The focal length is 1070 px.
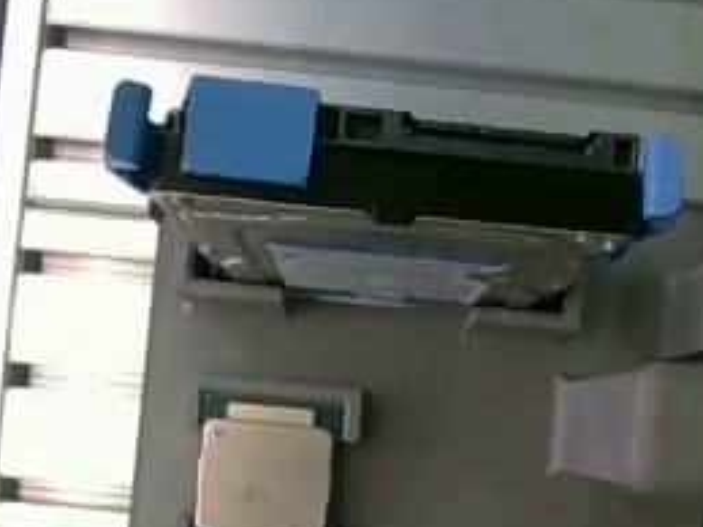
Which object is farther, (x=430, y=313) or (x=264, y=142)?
(x=430, y=313)

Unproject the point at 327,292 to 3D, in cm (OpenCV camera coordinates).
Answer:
(-0.7, 1.0, 34.2)

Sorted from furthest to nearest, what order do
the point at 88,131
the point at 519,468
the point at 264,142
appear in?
the point at 88,131, the point at 519,468, the point at 264,142

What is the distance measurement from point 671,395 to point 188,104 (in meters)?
0.119

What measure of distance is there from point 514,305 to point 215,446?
108 mm

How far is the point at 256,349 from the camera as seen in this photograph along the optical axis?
36.7 cm

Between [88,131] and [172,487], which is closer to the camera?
[172,487]

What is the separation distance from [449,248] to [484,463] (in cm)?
13.9

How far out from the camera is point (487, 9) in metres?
0.393

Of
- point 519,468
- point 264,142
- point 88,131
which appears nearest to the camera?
point 264,142

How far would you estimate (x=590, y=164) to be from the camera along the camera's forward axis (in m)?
0.224

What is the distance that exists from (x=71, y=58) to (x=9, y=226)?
0.064m

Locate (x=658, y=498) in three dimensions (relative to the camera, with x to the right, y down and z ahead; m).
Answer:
(0.106, 0.081, 0.359)

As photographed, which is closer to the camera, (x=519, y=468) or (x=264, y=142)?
(x=264, y=142)

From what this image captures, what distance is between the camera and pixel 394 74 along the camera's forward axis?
390 millimetres

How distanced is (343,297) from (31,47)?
0.145 meters

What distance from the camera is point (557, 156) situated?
0.225m

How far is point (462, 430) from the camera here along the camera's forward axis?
1.187ft

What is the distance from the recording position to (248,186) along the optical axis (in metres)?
0.222

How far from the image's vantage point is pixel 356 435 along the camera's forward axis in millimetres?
352

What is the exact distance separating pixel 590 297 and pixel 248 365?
12.0 cm

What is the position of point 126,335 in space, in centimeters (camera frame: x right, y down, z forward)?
(-7.8, 2.6, 37.5)

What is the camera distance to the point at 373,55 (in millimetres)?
391
